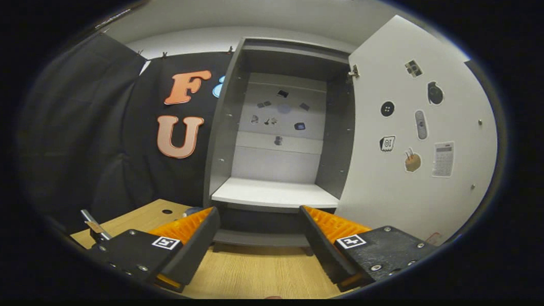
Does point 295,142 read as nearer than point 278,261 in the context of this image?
No

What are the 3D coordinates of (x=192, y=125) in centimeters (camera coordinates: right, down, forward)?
(-46.6, -17.9, 86.3)

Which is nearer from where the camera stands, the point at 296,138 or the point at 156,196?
the point at 296,138

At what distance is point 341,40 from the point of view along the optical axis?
1.463 metres

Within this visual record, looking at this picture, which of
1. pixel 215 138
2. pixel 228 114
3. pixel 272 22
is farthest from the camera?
pixel 272 22

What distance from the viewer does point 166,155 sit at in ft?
2.858

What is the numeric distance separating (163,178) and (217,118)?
821mm

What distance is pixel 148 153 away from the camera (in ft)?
2.813

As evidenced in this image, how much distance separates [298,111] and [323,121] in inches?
5.14

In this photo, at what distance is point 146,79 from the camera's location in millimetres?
798

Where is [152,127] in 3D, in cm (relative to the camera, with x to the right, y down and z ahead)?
(-76.9, -18.3, 84.2)

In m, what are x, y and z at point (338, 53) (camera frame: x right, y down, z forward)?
(0.252, -0.401, 0.455)

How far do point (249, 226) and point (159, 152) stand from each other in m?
0.761

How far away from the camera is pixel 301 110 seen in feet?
2.340

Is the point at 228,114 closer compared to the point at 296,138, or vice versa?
the point at 228,114

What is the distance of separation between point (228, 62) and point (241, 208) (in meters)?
0.991

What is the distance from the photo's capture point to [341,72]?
20.46 inches

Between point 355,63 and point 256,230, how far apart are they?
751 mm

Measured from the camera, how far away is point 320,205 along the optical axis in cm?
44.2

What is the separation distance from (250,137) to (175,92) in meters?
0.640

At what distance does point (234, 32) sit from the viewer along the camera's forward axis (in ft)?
4.008

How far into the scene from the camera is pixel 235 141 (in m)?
0.660

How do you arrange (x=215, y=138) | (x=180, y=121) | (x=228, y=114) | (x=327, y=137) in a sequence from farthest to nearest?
(x=180, y=121), (x=327, y=137), (x=228, y=114), (x=215, y=138)
